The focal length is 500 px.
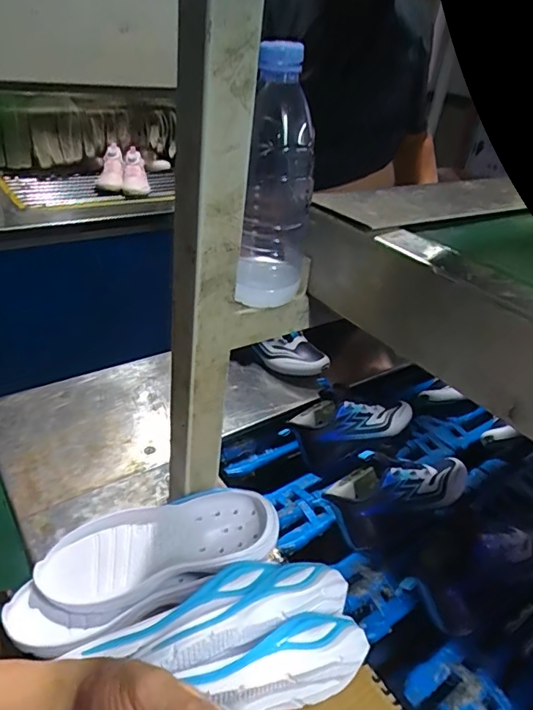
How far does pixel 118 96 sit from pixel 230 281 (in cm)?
160.6

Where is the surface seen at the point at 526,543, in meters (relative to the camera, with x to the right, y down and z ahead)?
(0.323, 0.234, 0.620)

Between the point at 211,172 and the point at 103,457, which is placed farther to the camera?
the point at 103,457

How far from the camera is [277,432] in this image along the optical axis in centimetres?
77.8

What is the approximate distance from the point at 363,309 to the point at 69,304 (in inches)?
51.26

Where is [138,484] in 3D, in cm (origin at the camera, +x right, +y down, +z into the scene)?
(-16.2, 16.5, 63.3)

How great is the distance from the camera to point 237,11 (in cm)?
30.6

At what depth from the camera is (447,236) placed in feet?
1.41

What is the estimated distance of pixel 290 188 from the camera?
393mm

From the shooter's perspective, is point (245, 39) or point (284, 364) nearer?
point (245, 39)

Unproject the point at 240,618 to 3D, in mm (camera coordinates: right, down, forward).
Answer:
(-21, 217, 411)

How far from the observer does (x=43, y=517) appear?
582 millimetres

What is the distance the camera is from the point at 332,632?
0.43 metres

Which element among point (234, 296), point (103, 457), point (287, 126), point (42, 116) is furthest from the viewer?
point (42, 116)

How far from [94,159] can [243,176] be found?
64.73 inches

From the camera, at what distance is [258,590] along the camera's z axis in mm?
444

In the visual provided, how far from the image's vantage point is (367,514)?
0.64 m

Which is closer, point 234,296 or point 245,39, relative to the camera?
point 245,39

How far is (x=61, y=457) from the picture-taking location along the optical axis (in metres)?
0.65

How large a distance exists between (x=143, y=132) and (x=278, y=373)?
1350 millimetres

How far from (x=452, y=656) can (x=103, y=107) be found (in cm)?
178.1

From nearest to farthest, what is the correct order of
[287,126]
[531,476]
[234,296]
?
[287,126] < [234,296] < [531,476]

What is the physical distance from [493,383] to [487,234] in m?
0.17
